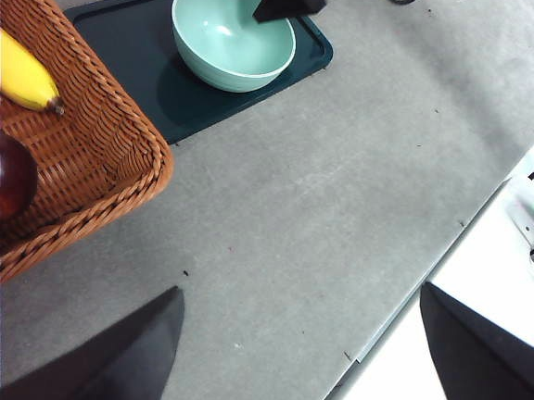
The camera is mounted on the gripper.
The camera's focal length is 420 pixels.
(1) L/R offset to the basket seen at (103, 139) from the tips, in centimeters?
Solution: Left 16.2 centimeters.
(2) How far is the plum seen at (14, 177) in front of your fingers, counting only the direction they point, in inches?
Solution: About 6.2 inches.
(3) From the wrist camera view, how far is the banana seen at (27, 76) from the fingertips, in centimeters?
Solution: About 30.6 centimeters.
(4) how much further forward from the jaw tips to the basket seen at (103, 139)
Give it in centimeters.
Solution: About 22.9 centimeters.
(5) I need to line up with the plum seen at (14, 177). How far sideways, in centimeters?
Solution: Left 19.0 centimeters.
